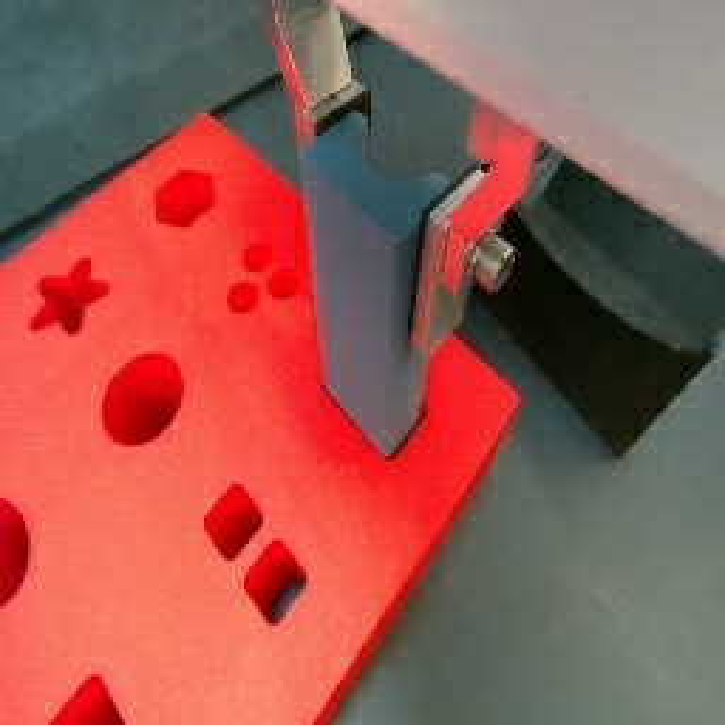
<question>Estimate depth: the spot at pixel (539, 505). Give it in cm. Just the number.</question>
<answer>21.9</answer>
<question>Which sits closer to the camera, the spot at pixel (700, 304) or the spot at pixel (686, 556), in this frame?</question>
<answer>spot at pixel (686, 556)</answer>
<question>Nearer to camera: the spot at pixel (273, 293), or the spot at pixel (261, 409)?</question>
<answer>spot at pixel (261, 409)</answer>
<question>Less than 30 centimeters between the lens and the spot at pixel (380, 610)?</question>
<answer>yes</answer>
